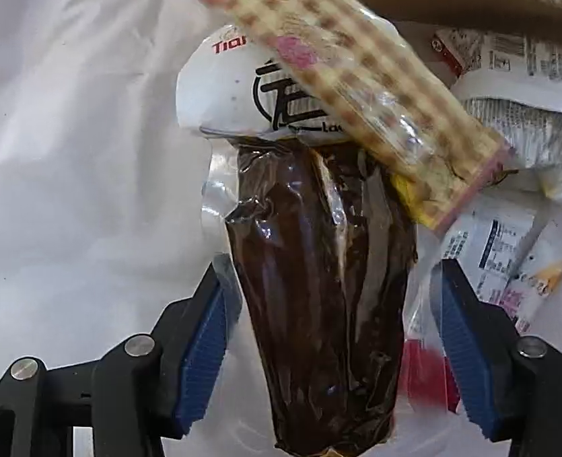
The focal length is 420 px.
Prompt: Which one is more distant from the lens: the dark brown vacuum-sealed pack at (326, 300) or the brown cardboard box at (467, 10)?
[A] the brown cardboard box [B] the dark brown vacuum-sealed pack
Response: A

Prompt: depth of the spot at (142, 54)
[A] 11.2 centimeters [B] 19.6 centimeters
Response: B

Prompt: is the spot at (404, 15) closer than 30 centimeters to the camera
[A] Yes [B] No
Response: A

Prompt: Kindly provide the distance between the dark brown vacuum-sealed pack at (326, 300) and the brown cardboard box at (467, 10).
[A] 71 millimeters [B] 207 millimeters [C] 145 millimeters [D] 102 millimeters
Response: C

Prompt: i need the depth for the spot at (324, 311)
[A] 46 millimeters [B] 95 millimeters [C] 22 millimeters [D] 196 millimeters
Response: B

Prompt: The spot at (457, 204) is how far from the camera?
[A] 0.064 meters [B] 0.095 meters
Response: B

